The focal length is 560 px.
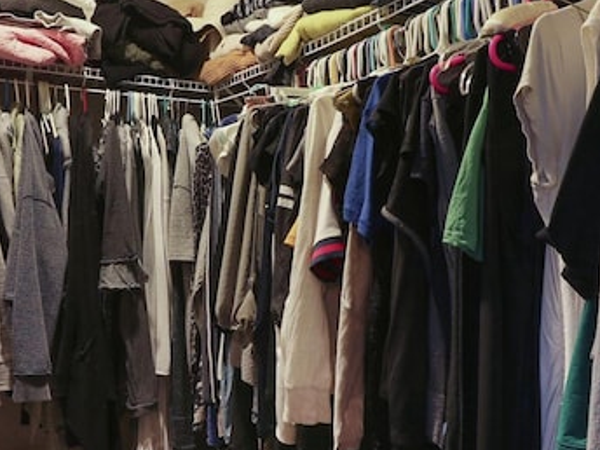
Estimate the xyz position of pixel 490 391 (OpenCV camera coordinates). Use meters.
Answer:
(0.25, 0.22, 0.78)

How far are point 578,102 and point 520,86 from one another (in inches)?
3.9

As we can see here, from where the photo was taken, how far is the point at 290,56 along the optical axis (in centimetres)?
158

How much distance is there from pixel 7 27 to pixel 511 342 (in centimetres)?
159

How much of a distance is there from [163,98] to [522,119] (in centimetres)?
139

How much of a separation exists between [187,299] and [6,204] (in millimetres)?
575

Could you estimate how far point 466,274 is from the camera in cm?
84

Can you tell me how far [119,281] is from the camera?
1.46 m

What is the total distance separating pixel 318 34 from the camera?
1494mm

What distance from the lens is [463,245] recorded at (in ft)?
2.61

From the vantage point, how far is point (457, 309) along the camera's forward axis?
840 mm

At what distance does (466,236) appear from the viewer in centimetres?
80

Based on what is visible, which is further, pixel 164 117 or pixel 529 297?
pixel 164 117

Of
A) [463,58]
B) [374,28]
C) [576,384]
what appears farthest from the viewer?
[374,28]

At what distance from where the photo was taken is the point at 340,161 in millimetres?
1042

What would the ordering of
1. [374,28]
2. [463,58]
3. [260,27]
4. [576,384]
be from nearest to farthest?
[576,384] < [463,58] < [374,28] < [260,27]

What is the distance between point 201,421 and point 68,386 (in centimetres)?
39

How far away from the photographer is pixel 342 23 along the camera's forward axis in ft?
4.75

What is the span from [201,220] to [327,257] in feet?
2.21

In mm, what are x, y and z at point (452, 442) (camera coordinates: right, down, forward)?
(213, 310, 829)

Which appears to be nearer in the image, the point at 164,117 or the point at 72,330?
the point at 72,330

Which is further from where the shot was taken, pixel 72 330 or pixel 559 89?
pixel 72 330

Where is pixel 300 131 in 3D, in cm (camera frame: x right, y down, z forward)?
(0, -20, 119)
